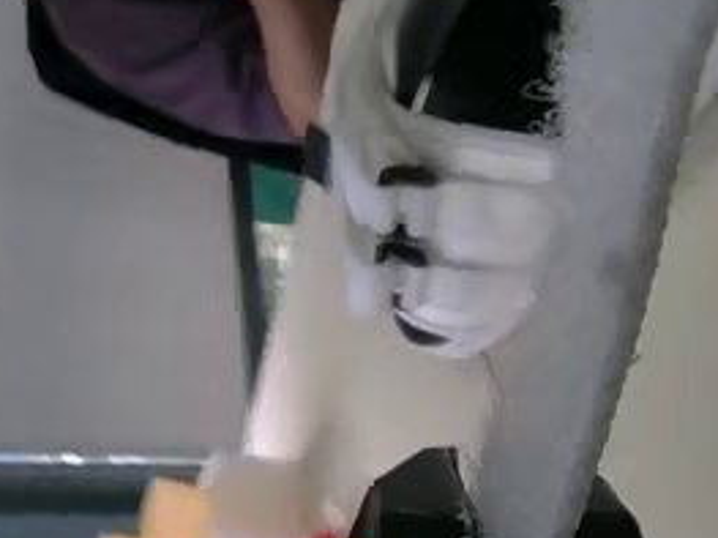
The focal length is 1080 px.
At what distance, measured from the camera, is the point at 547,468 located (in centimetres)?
6.7

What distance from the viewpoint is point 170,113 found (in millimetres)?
941

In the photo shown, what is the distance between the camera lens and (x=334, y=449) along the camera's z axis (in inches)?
23.97

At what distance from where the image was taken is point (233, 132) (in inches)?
36.87

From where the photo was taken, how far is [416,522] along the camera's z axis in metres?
0.071

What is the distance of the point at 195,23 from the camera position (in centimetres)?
92.0

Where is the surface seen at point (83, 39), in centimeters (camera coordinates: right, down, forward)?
(-23.0, -18.9, 93.4)

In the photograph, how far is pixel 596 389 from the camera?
0.065 m

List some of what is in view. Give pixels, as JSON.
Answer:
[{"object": "white strap", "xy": [645, 102]}]

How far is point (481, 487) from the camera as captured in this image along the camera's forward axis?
0.074 meters
